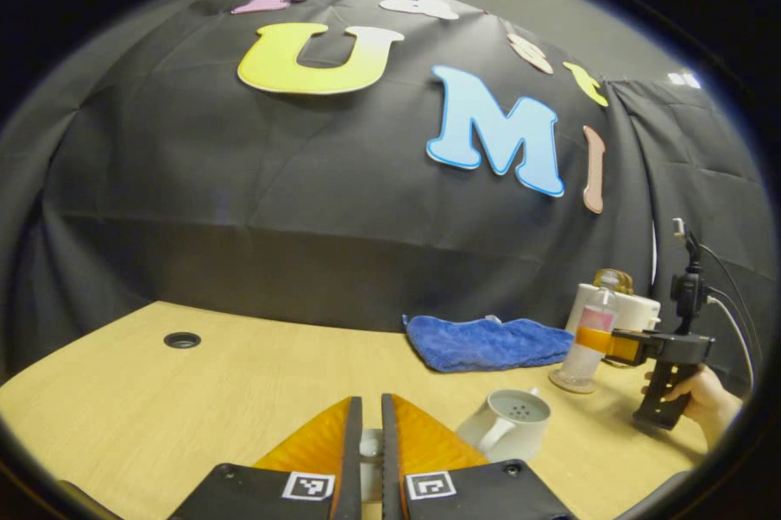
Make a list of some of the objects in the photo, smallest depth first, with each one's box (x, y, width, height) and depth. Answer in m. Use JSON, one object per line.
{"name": "blue towel", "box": [403, 316, 171, 56], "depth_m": 0.461}
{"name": "blue letter M", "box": [426, 66, 138, 131], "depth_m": 0.472}

